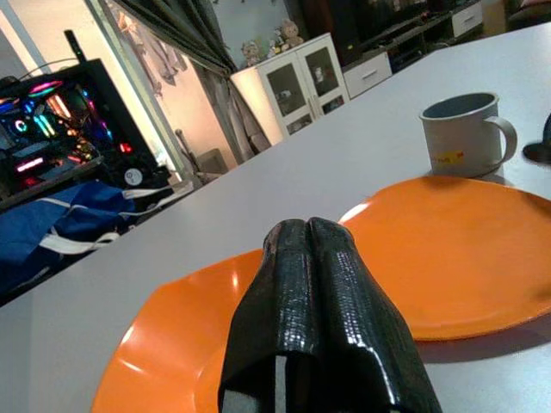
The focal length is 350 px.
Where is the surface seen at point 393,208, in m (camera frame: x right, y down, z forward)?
(0.128, 0.004, 0.399)

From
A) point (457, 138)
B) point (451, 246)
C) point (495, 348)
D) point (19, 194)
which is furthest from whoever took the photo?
point (19, 194)

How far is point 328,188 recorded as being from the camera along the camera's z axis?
0.520m

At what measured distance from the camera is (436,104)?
43.8cm

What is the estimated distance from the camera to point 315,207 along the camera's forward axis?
0.480m

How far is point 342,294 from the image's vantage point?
6.5 centimetres

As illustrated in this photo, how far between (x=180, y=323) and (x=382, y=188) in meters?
0.283

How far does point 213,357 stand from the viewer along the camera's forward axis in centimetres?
29.9

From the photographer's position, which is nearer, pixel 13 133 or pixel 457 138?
pixel 457 138

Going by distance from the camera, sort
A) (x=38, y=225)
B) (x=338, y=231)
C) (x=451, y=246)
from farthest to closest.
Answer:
(x=38, y=225), (x=451, y=246), (x=338, y=231)

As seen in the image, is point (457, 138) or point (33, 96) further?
point (33, 96)

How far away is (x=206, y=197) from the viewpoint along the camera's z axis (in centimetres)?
74.0

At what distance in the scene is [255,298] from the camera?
0.070 m

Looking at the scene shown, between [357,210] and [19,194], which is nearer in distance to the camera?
[357,210]

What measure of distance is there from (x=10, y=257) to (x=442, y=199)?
766 mm

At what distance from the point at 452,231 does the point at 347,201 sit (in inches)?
5.91

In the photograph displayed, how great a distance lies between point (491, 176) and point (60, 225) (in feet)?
2.648

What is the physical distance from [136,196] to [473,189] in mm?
788

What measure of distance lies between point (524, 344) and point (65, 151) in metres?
1.239

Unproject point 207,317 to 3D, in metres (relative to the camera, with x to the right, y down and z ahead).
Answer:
(-0.067, 0.102, 0.320)

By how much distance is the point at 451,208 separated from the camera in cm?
36.3

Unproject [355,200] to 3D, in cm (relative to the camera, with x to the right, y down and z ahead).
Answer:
(9.6, -0.6, 45.3)

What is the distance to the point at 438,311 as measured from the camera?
10.13 inches
